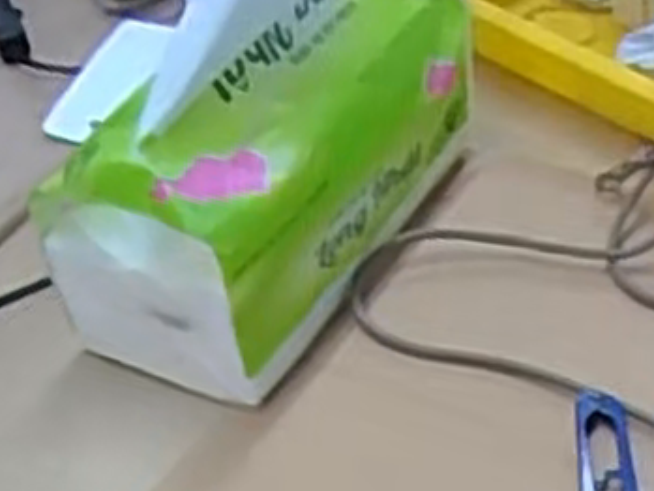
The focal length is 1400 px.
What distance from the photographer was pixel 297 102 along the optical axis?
21.79 inches

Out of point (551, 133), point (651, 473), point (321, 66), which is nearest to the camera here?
point (651, 473)

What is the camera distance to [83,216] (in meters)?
0.541

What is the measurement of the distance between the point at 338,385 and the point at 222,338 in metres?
0.060

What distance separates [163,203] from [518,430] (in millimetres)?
160

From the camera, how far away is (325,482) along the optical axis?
0.526 metres

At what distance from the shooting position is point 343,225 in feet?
1.895

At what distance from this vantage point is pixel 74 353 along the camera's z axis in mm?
595

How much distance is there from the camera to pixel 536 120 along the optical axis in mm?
695

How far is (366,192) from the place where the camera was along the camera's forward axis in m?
0.586

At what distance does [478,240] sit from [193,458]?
15.9 cm

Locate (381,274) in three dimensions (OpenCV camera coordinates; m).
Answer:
(0.024, 0.013, 0.606)

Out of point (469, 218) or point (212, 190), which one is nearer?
point (212, 190)

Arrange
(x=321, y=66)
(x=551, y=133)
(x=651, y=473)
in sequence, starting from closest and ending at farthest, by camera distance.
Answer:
(x=651, y=473), (x=321, y=66), (x=551, y=133)

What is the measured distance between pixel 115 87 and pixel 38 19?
9.6 centimetres

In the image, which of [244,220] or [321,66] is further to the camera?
[321,66]

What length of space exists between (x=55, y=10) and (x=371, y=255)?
0.306m

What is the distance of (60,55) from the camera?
771 mm

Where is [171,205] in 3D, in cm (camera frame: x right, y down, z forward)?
(-5.6, -1.4, 51.6)

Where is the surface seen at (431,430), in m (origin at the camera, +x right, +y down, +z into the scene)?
(0.041, 0.073, 0.547)

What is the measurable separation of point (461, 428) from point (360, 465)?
0.144ft

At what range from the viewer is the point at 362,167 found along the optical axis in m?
0.584
